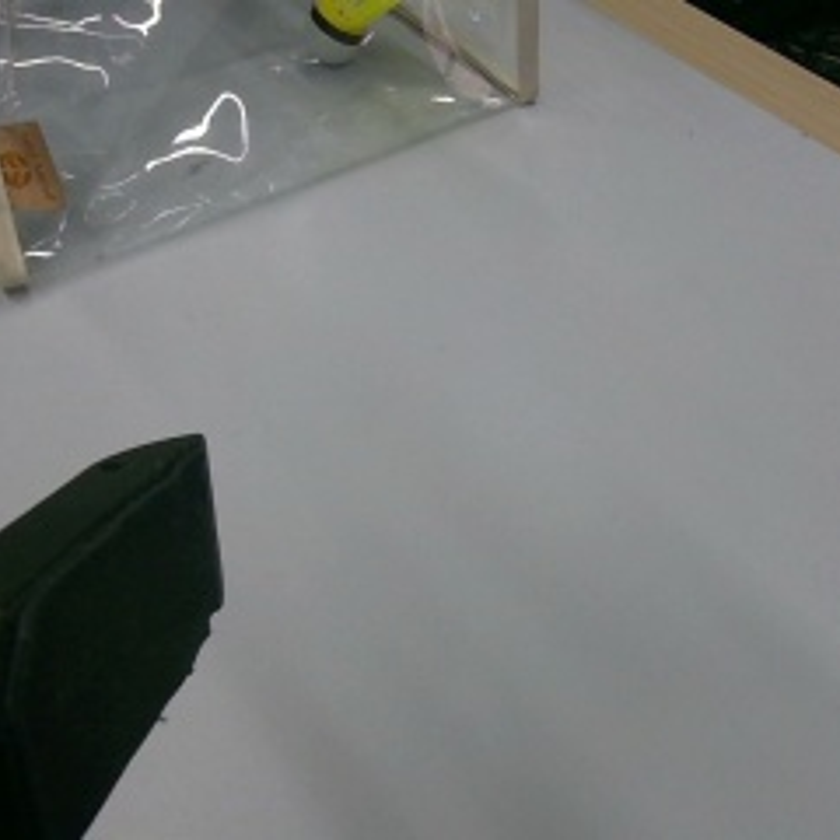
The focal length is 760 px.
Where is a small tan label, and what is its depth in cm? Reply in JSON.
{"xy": [26, 166], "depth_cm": 27.1}
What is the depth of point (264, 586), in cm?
21.6
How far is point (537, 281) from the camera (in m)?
0.301
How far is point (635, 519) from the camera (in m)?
0.241
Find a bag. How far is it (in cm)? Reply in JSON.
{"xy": [89, 120], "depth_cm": 33.4}
